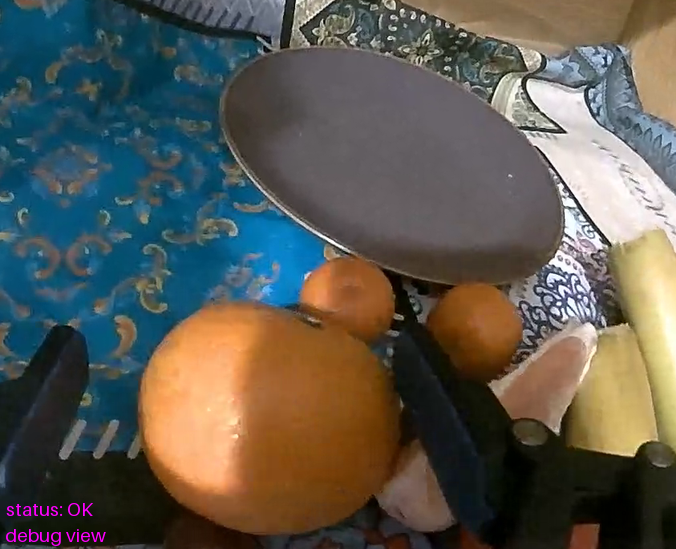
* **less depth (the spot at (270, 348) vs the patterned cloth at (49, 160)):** The spot at (270, 348)
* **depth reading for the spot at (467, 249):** 232 millimeters
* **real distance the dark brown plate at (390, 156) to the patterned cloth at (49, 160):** 177 millimeters
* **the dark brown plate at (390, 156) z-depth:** 267 millimeters
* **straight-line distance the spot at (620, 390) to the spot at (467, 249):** 102 millimeters
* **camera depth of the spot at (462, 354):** 172 millimeters
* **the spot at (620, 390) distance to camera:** 161 millimeters
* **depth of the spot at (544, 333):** 218 millimeters
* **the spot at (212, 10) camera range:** 276 millimeters
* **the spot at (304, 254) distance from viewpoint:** 208 millimeters
